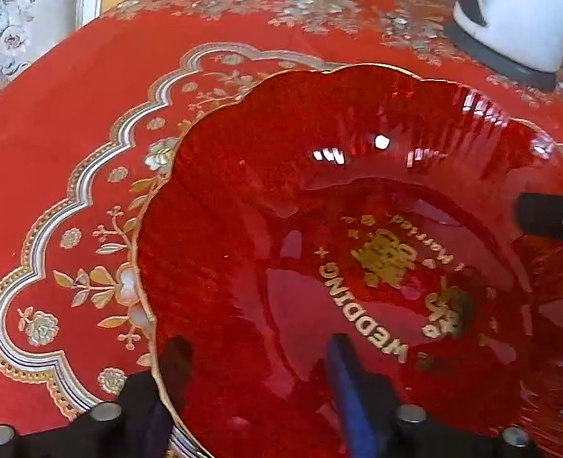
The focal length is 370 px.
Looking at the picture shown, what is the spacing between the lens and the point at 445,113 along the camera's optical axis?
16.3 centimetres

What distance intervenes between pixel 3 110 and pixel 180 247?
0.809 ft

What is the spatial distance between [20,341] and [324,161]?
163 millimetres

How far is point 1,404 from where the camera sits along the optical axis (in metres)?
0.108

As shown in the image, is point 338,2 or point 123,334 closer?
point 123,334

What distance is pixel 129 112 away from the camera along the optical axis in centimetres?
21.7

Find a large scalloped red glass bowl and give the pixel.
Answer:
[381, 199]

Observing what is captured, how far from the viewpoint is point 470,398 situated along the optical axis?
0.404ft

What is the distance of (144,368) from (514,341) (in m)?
0.157

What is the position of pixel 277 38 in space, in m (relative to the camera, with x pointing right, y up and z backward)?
(-0.001, 0.162, -0.285)

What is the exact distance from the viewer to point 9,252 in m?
0.152

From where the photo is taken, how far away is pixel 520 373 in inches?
5.01

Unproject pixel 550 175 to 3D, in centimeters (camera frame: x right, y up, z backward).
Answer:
(13.3, 2.9, -14.6)

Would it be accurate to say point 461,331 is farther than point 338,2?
No

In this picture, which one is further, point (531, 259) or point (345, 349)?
point (531, 259)

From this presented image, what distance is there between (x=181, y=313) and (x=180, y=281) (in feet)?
0.038

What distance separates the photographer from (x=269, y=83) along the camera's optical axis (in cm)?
15.5

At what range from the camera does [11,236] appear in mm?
158
